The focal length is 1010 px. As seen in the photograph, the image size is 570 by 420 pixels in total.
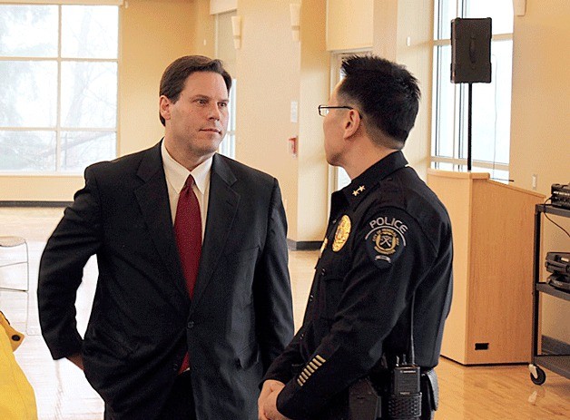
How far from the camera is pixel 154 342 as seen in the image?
2.57 meters

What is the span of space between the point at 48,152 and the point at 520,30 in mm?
12070

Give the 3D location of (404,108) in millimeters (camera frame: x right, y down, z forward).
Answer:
(257, -219, 2178)

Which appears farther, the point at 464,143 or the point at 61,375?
the point at 464,143

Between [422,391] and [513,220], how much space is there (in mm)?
4637

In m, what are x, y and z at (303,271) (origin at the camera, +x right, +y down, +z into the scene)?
(0.19, 0.63, 10.33)

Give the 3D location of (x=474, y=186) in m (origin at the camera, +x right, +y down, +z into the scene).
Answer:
(1.22, -0.15, 6.50)

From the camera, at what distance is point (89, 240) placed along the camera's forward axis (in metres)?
2.64

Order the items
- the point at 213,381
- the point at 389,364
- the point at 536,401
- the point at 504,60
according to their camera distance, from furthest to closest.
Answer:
the point at 504,60
the point at 536,401
the point at 213,381
the point at 389,364

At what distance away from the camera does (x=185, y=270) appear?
2.62 m

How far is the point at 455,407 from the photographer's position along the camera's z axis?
550cm

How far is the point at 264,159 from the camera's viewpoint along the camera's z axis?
13.4 m

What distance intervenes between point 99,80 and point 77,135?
1.05 meters

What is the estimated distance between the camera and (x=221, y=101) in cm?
266

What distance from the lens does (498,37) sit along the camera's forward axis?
7953 mm

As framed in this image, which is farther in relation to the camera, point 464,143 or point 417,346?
point 464,143

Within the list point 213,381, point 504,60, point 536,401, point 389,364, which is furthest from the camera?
point 504,60

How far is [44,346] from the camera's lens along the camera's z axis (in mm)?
7000

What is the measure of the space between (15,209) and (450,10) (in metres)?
9.97

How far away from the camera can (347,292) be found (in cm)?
207

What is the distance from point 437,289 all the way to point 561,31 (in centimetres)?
495

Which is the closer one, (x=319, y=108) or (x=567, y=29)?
(x=319, y=108)

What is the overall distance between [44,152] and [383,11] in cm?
986
